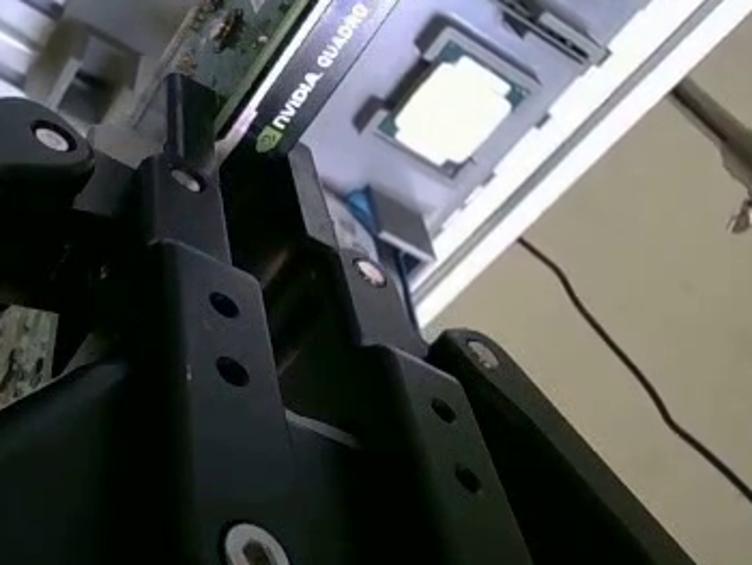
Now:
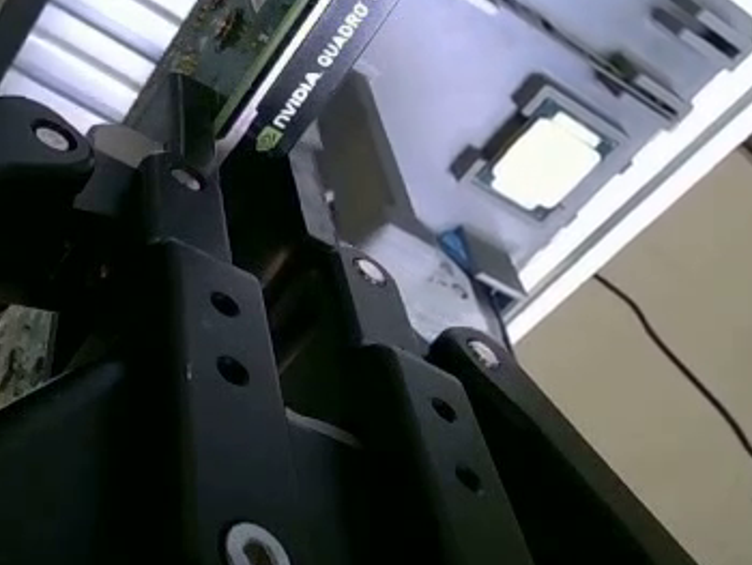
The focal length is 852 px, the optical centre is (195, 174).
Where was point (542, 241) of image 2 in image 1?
[457, 201]
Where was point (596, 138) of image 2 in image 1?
[505, 86]
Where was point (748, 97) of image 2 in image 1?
[672, 42]
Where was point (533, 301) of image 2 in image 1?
[455, 268]
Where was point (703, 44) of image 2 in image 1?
out of view
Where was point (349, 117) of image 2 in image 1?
hidden
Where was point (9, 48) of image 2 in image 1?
out of view
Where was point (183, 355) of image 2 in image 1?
on the gripper
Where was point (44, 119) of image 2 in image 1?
on the gripper
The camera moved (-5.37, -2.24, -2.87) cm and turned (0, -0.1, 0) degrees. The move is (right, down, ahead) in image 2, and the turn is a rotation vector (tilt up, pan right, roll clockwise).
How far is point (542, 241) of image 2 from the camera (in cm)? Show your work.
Match in image 1: (457, 201)
Lens distortion: small
Corrected for the turn = (457, 201) rotated by (0, 0.1, 0) degrees = (459, 201)
Parallax in x = 459 - 542 = -83 px
Pixels from centre = 459 - 195 = 264 px
Depth = (focal length * move right - pixels from centre * move ahead) / parallax = (852 * (-5.37) - 264 * (-2.87)) / (-83) = (-4575.24 - (-757.68)) / (-83) = -3817.56 / (-83) = 46.0 cm
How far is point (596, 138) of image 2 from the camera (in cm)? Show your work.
Match in image 1: (505, 86)
Lens distortion: small
Corrected for the turn = (505, 86) rotated by (0, 0.1, 0) degrees = (507, 86)
Parallax in x = 507 - 596 = -89 px
Pixels from centre = 507 - 195 = 312 px
Depth = (focal length * move right - pixels from centre * move ahead) / parallax = (852 * (-5.37) - 312 * (-2.87)) / (-89) = (-4575.24 - (-895.44)) / (-89) = -3679.8 / (-89) = 41.3 cm
